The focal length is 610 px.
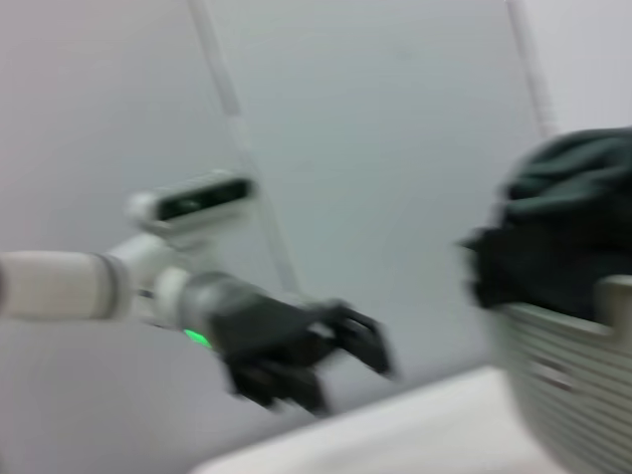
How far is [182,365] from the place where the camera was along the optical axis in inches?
29.32

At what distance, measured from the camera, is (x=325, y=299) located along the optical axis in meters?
0.78

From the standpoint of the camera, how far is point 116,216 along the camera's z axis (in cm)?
71.1

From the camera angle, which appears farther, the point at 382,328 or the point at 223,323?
the point at 382,328

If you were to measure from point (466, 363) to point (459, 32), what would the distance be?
1.441 ft

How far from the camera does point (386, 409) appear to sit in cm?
74.0

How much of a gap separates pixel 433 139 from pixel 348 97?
126mm

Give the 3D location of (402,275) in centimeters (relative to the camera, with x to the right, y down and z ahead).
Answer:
(11.3, 5.1, 79.7)

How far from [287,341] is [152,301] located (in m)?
0.14

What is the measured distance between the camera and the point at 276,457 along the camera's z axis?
68.7 cm

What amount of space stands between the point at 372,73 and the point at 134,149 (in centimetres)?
31.0

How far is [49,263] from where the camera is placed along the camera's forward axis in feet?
1.49

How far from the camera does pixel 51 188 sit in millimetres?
692

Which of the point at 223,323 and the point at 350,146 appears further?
the point at 350,146

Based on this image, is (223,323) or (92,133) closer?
(223,323)

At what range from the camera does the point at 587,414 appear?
0.43 m

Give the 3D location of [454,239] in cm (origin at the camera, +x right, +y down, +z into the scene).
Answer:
(18.5, 0.3, 80.9)

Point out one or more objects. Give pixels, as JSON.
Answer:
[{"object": "dark cloth", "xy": [566, 216]}]
